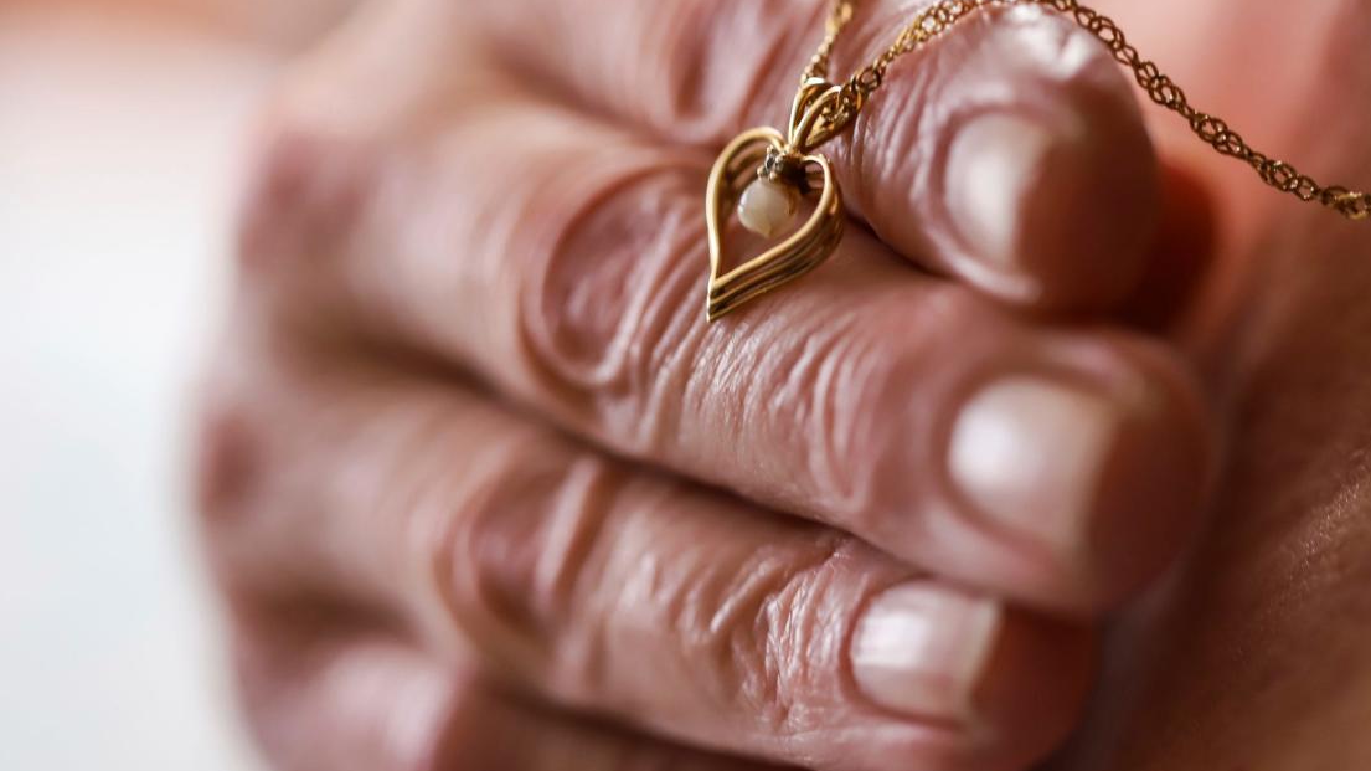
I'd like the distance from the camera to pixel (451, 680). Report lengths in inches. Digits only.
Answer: 8.6
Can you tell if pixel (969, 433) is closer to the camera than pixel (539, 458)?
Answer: Yes.
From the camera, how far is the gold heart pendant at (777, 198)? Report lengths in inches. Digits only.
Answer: 6.4
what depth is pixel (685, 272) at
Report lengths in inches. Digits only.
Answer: 7.0
